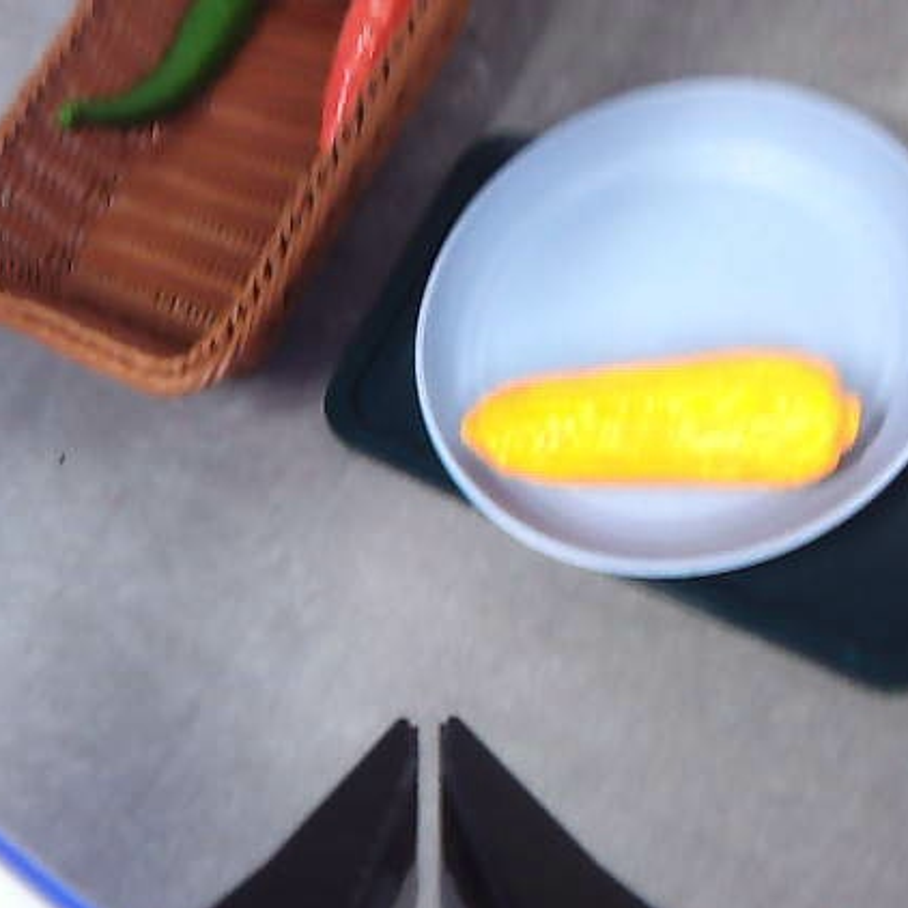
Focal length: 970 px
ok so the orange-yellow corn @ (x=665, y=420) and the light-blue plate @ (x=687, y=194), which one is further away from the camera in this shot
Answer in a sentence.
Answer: In terms of distance to the camera, between the orange-yellow corn @ (x=665, y=420) and the light-blue plate @ (x=687, y=194) the larger belongs to the light-blue plate.
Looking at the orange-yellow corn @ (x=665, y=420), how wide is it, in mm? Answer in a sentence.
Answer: The real-world width of the orange-yellow corn @ (x=665, y=420) is close to 44 millimeters.
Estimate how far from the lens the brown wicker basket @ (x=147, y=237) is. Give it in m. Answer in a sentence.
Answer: Looking through the camera, the brown wicker basket @ (x=147, y=237) is about 0.490 meters away.
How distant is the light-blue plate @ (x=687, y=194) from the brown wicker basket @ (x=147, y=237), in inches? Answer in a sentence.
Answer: As the crow flies, the brown wicker basket @ (x=147, y=237) to the light-blue plate @ (x=687, y=194) is 10.4 inches.
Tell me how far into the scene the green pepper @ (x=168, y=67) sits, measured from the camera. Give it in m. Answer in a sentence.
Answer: Relative to the camera, the green pepper @ (x=168, y=67) sits at a depth of 0.486 meters.
